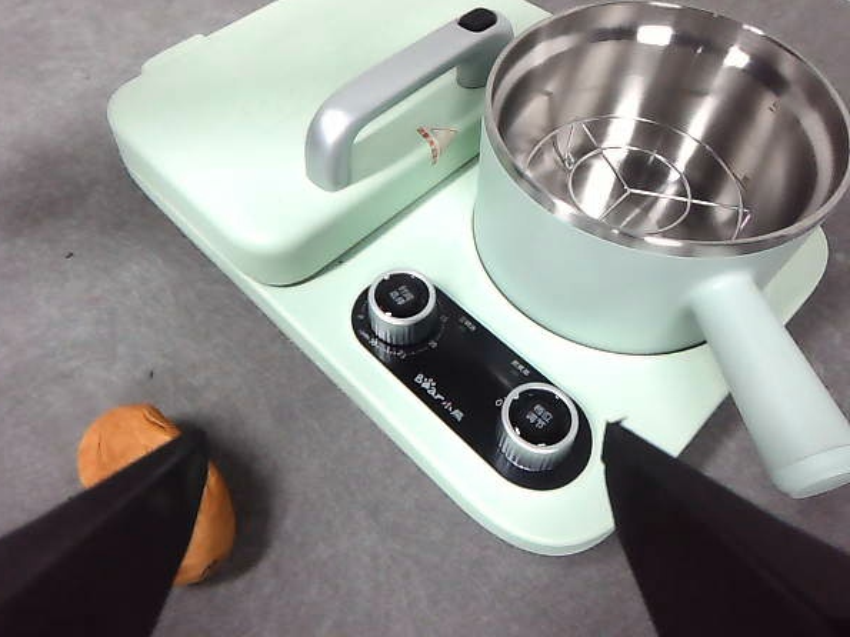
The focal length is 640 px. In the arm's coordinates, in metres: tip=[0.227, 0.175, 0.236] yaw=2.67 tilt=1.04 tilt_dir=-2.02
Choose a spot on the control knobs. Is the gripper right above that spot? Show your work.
Control knobs: at (537, 420)
Going straight down, the gripper lands: below the image
Error right in the image ≈ 0.051 m
Error up in the image ≈ 0.076 m
Image right, in the arm's axes = (cos(yaw), sin(yaw)) = (cos(2.67), sin(2.67)) = (-0.891, 0.454)
Image up, in the arm's axes = (-sin(yaw), cos(yaw)) = (-0.454, -0.891)
Move = error right × image right + error up × image up = 0.051 × (-0.891, 0.454) + 0.076 × (-0.454, -0.891) = (-0.080, -0.045) m
New position = tip + move = (0.227, 0.175) + (-0.080, -0.045) = (0.147, 0.130) m
Distance to move = √((-0.080)² + (-0.045)²) = 0.092 m
Lined up (within 0.02 m)? 0.092 ≥ 0.02, so no
